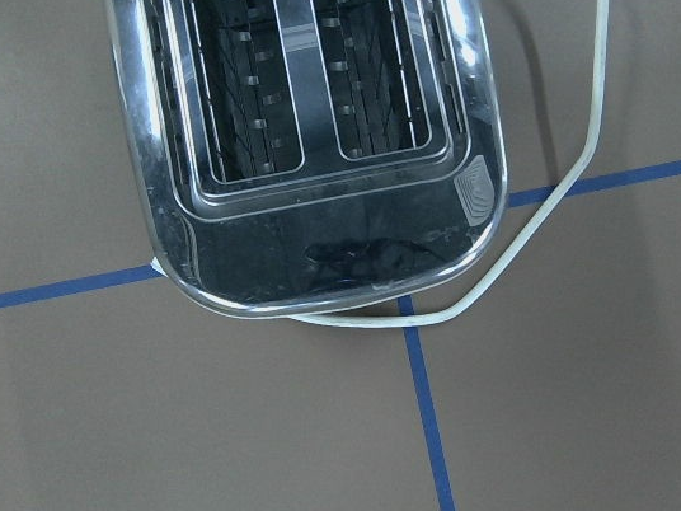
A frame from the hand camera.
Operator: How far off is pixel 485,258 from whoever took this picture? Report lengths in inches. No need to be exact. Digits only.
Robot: 16
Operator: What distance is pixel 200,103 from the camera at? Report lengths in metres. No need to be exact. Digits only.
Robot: 0.24
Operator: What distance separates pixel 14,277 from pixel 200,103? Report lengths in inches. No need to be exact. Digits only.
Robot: 10
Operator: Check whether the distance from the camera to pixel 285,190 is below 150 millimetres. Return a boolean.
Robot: False
